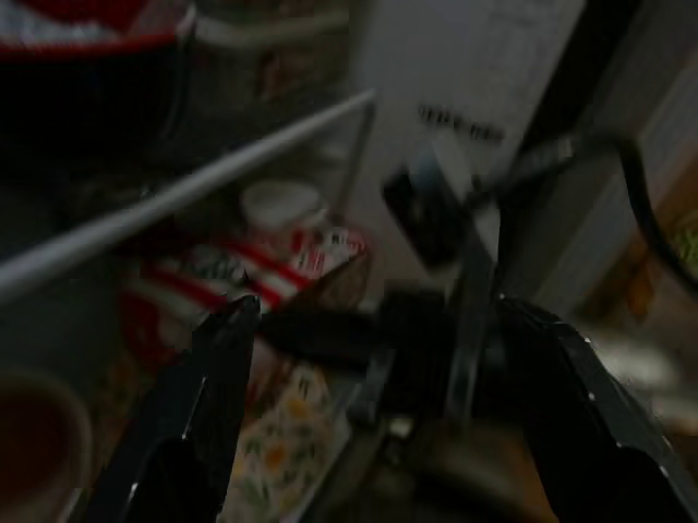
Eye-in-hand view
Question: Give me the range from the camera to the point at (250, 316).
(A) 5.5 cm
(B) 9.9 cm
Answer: (B) 9.9 cm

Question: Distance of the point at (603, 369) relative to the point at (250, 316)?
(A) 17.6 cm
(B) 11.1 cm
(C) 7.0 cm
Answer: (C) 7.0 cm

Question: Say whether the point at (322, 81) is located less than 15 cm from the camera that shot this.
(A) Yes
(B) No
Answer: (B) No

